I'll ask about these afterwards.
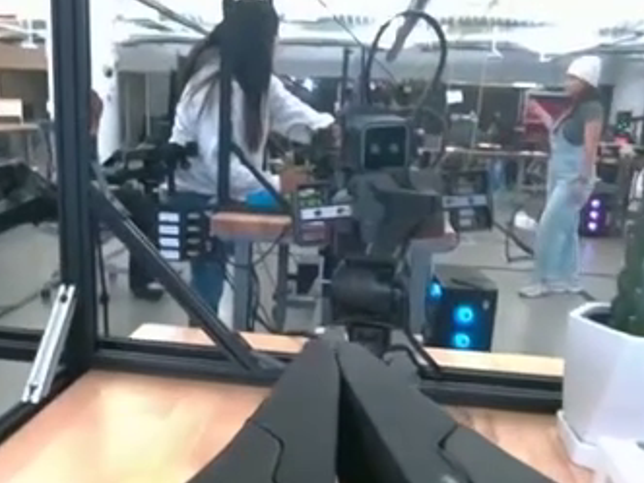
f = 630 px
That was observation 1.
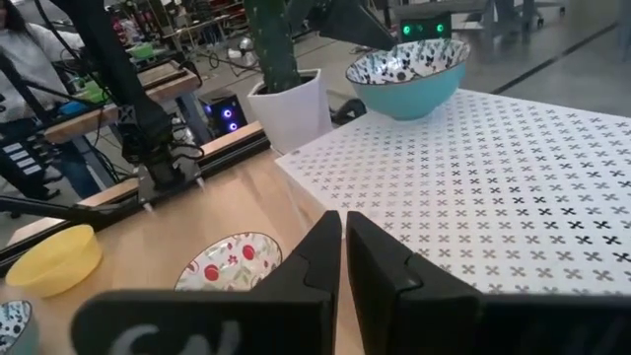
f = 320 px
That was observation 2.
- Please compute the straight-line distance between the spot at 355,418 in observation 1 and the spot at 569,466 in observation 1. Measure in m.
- I'd say 0.700 meters.
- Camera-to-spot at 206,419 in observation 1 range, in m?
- It's roughly 0.769 meters from the lens.
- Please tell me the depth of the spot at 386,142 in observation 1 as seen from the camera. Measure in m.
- Estimated at 0.608 meters.
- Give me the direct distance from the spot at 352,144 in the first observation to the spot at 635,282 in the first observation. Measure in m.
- 0.336 meters or so.
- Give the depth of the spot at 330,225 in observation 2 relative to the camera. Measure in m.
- Around 0.093 meters.
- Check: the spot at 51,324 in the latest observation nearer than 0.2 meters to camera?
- No.
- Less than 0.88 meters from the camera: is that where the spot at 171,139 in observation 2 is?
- Yes.
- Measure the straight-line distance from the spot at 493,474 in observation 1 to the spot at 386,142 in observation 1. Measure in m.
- The distance is about 0.557 meters.
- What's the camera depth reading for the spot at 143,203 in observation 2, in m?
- Maybe 0.665 meters.
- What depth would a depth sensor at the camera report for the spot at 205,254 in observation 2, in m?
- Maybe 0.426 meters.
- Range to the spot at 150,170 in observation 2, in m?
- That's 0.653 meters.
